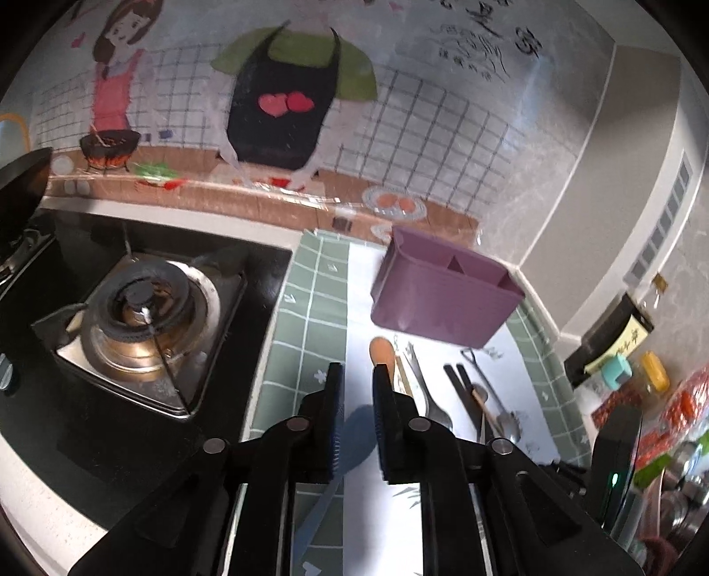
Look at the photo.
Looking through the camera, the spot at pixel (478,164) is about 38.9 cm away.
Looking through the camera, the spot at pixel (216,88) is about 29.4 cm away.
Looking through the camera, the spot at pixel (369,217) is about 45.8 cm away.
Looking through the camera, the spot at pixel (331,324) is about 32.1 cm away.
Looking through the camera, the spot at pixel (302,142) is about 37.3 cm away.
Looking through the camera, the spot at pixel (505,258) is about 51.6 cm away.
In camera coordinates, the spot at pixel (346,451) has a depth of 21.4 cm.
